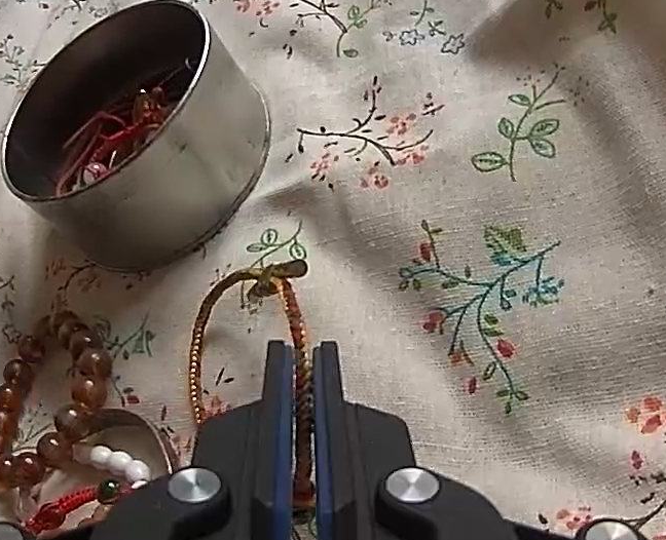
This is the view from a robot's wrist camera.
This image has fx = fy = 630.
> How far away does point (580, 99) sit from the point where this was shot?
About 172 mm from the camera.
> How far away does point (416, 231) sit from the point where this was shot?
About 180 mm from the camera.
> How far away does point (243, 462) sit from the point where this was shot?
About 91 mm from the camera.
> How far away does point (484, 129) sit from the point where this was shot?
About 184 mm from the camera.
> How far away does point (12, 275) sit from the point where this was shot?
About 251 mm from the camera.
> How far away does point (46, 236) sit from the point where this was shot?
About 259 mm from the camera.
